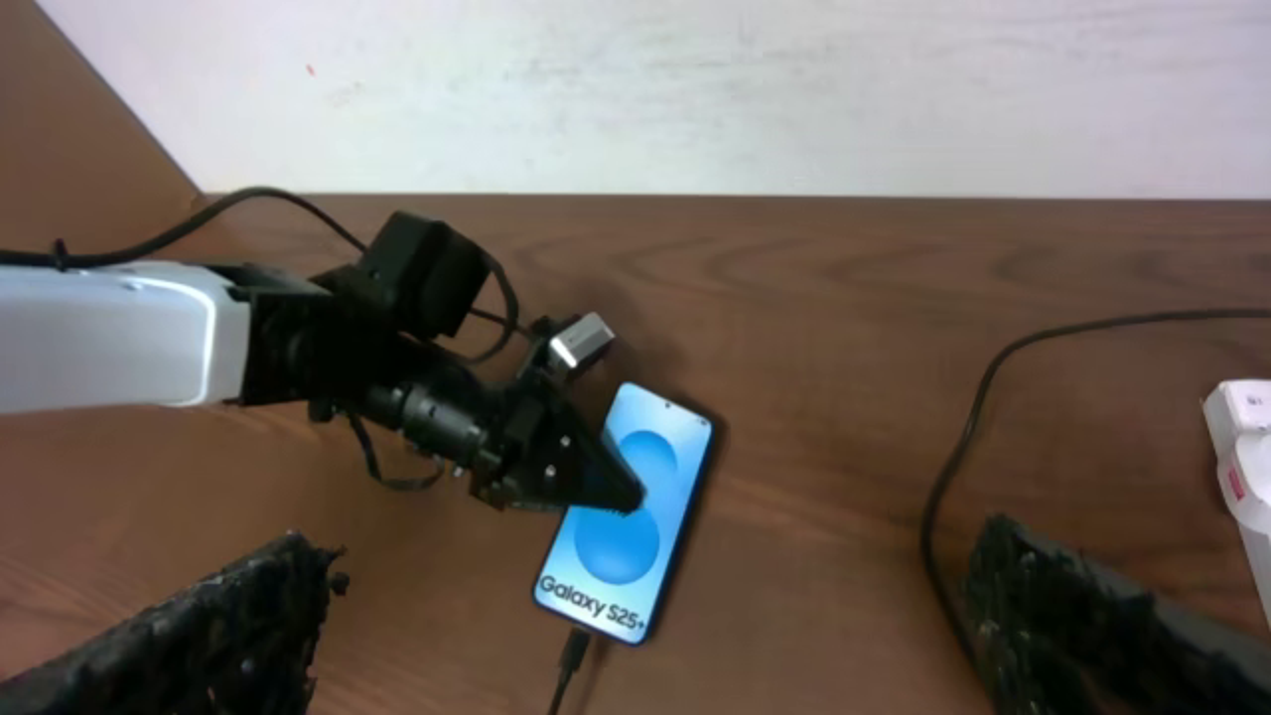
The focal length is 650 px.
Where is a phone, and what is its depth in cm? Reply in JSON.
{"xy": [610, 555], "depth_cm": 40.0}
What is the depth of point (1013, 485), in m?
0.407
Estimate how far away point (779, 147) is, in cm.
60.0
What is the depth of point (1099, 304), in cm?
47.7
